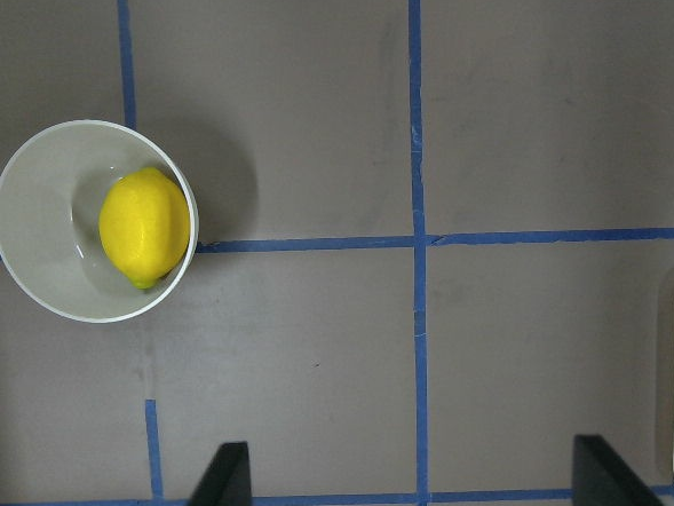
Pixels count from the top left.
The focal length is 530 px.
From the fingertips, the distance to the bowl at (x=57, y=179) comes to 15.5 inches.
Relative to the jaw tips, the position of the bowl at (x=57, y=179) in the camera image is higher.
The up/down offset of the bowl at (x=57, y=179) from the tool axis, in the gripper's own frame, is 3.6 inches up.
